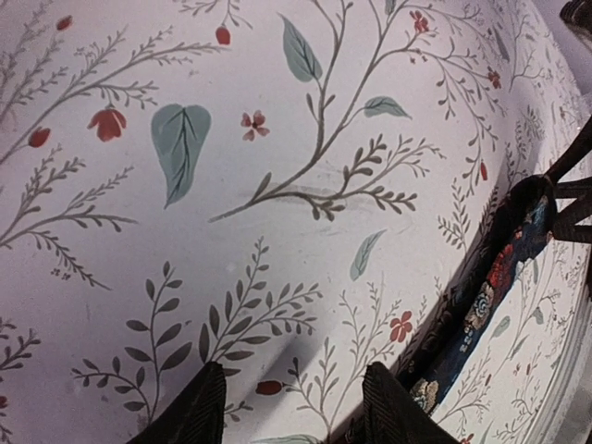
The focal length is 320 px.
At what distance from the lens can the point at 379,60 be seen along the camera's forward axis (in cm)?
13.1

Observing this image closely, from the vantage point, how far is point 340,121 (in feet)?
0.392

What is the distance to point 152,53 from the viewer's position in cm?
9.2

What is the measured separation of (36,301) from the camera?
7.3 cm

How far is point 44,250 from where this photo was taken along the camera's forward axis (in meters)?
0.076

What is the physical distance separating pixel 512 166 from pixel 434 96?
8.5 cm

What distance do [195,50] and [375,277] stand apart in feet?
0.361

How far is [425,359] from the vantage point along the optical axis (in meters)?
0.123

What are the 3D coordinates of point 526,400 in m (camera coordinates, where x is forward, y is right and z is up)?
(0.186, 0.199, -0.155)

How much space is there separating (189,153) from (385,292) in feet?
0.302

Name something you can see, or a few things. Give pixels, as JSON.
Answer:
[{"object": "tie", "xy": [482, 304]}]

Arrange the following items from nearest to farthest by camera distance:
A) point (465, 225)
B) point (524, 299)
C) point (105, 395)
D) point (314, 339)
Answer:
point (105, 395), point (314, 339), point (465, 225), point (524, 299)

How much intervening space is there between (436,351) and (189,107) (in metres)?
0.142

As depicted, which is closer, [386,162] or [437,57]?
[386,162]

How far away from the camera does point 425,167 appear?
0.137 meters

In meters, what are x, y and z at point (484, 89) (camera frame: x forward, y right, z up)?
(0.167, 0.124, 0.083)

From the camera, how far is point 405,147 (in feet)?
0.435

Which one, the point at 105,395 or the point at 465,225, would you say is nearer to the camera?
the point at 105,395
